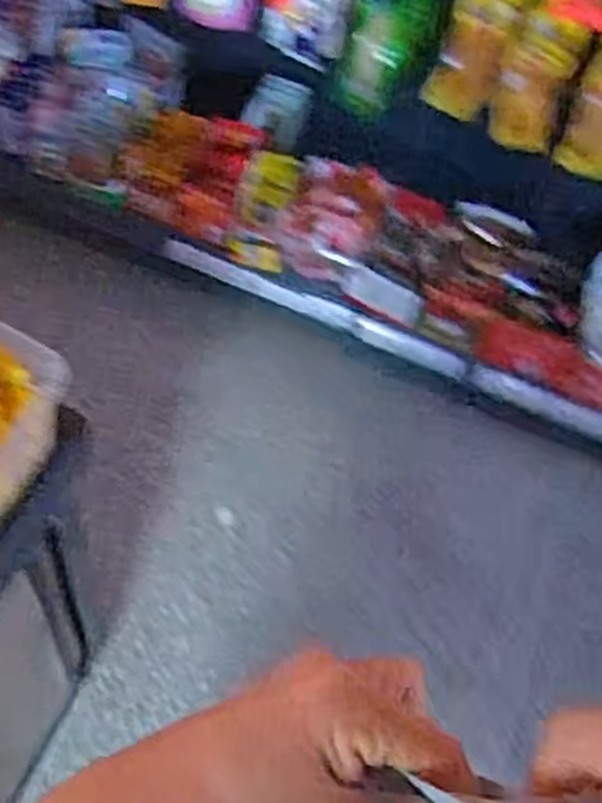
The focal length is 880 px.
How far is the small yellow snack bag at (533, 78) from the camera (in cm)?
130.0
